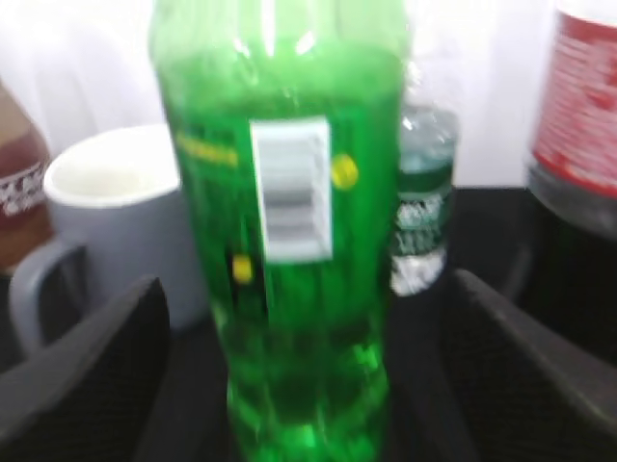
viewer distance to the spot at column 429, row 355 (centimetres) = 28.6
viewer distance to the spot at column 393, row 372 (centimetres) = 27.7
the spot at column 393, row 372 → the spot at column 429, row 355 length (centimetres) = 2.6
